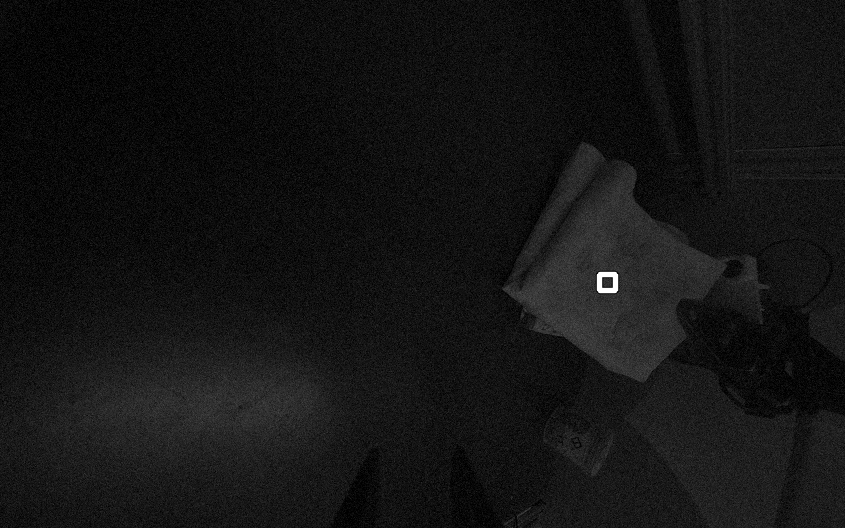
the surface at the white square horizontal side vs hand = right
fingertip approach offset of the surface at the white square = 24.8 centimetres
